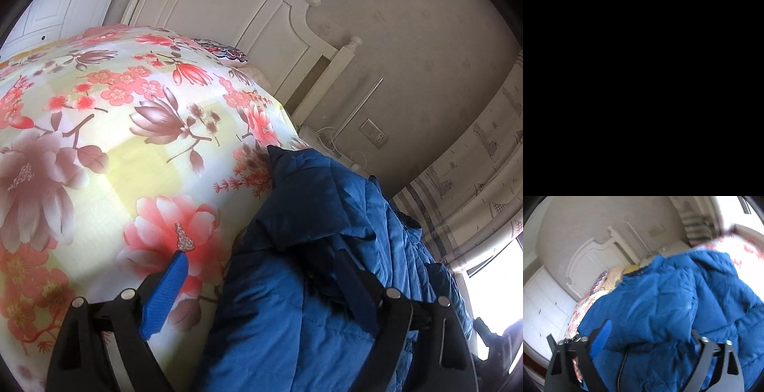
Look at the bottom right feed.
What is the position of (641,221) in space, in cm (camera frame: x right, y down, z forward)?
(-3.2, -77.8, 74.2)

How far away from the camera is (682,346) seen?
0.353 feet

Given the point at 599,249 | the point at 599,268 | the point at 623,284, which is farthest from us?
the point at 599,268

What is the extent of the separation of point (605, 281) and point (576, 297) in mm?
1273

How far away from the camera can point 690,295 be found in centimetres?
12.2

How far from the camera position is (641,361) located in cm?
12.7

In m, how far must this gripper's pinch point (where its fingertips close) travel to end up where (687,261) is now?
0.175

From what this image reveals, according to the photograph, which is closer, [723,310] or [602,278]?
[723,310]

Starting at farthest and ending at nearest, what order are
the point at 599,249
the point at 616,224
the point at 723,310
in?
the point at 599,249 > the point at 616,224 > the point at 723,310

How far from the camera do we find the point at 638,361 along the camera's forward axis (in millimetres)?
129

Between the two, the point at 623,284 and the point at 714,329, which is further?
the point at 623,284

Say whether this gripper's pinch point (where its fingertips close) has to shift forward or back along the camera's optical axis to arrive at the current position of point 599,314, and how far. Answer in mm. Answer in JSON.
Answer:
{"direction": "forward", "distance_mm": 127}

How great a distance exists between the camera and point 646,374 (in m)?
0.104

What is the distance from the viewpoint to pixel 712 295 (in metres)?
0.122

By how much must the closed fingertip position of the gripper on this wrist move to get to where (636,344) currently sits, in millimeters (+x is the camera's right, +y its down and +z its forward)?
(-15, 52, 28)

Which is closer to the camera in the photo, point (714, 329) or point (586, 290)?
point (714, 329)

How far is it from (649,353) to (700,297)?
0.412 feet

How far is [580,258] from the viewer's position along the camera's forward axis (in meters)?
1.040

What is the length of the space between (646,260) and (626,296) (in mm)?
820

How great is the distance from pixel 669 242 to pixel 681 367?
107.2cm

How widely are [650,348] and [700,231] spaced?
775 millimetres

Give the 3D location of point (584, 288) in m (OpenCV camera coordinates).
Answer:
(-1.092, -0.154, 1.439)

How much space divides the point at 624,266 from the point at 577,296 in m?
1.336

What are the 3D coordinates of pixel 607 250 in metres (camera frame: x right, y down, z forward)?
(-0.446, -0.561, 0.975)

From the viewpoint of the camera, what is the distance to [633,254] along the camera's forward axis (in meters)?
0.997

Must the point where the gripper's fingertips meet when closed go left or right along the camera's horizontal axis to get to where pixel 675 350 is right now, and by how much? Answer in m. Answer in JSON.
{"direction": "right", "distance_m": 0.043}

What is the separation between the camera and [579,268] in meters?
1.151
